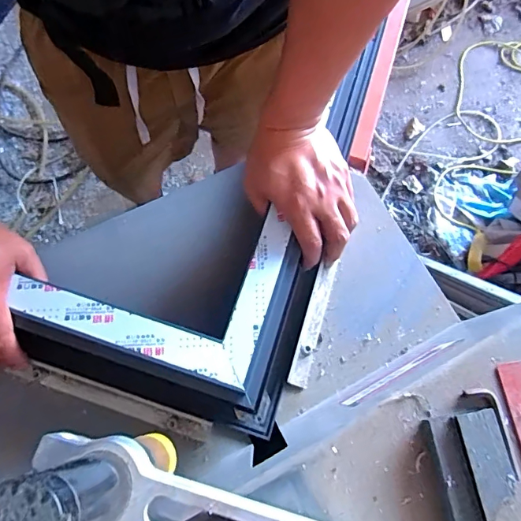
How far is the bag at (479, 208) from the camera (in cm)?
139.8
